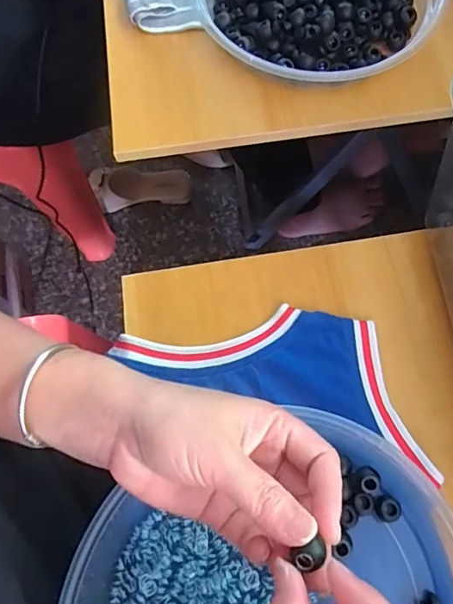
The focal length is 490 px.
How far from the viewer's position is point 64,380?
26.5 centimetres

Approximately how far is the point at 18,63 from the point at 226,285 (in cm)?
34.6

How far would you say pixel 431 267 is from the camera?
14.47 inches

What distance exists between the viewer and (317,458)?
25.0 cm

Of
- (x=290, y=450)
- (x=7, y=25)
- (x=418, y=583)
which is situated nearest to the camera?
(x=290, y=450)

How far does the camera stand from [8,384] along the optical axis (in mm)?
272

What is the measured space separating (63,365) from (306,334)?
16.6 cm

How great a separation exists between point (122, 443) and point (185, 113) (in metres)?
0.25

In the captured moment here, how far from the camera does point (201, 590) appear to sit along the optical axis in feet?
1.00

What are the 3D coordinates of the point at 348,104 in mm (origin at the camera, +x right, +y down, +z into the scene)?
(97, -158, 375)

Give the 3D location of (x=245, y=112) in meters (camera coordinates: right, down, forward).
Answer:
(0.015, -0.150, 0.377)

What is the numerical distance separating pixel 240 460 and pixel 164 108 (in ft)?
0.90

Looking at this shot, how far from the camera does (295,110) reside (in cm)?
37.7

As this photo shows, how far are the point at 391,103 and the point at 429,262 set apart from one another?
131 millimetres

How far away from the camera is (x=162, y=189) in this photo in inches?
37.32

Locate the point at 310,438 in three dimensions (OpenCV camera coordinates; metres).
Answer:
(0.044, 0.070, 0.258)

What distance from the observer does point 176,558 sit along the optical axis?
313 millimetres

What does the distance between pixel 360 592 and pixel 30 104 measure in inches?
21.31

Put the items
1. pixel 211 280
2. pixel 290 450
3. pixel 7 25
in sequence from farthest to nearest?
pixel 7 25 → pixel 211 280 → pixel 290 450

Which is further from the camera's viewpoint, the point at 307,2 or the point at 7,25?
the point at 7,25

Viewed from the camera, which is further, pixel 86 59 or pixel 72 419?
pixel 86 59

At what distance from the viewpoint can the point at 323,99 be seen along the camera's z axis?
378 mm

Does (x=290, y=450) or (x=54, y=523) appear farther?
(x=54, y=523)
